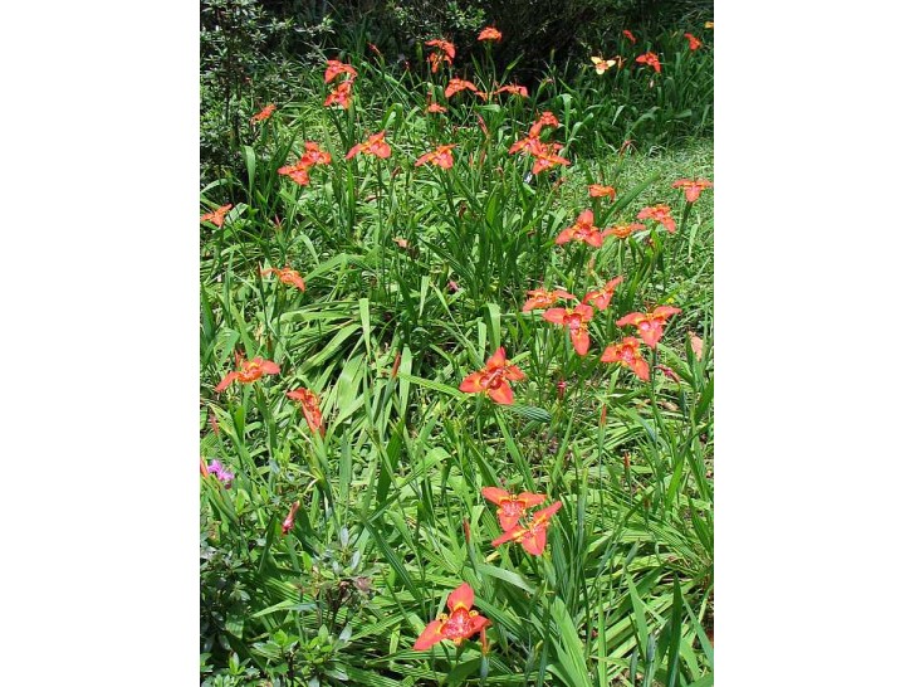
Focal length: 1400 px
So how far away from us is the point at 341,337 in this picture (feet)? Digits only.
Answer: 9.8
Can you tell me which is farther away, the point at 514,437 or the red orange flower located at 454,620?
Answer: point at 514,437
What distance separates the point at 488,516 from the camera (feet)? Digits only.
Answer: 8.1
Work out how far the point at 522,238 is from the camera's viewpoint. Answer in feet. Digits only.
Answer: 10.5
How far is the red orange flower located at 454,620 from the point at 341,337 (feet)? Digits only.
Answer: 3.2
